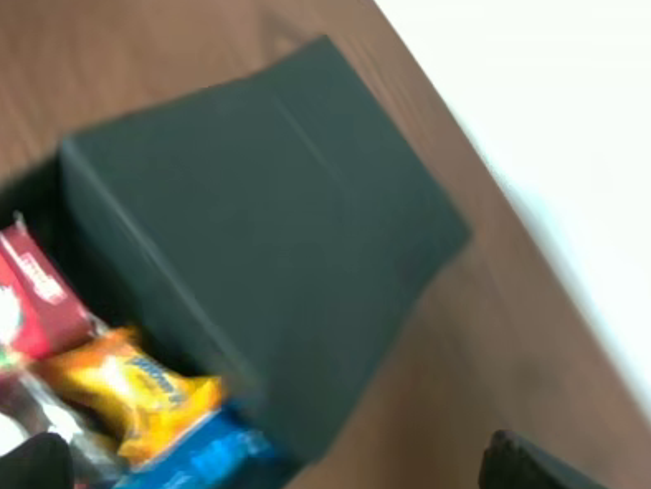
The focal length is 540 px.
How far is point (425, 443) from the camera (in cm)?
38.3
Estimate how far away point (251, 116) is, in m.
0.355
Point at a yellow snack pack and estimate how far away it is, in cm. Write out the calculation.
Position in the image: (151, 402)
Opposite edges: (92, 340), (183, 431)
Apparent size = √((183 - 92)² + (431 - 340)²) = 129 px
Real size ≈ 6.4 cm
Depth = focal length × real size / apparent size = 540 × 6.4 / 129 = 26.8 cm
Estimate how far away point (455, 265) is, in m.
0.427
